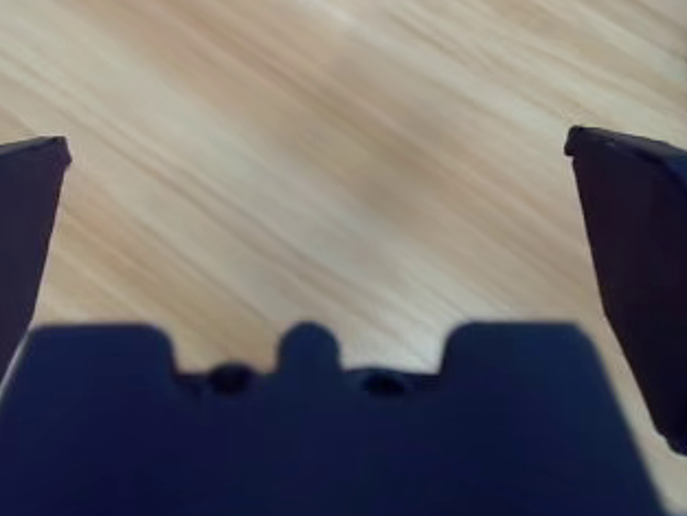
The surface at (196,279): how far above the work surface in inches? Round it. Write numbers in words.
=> Zero inches
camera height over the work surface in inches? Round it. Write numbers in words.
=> Thirteen inches
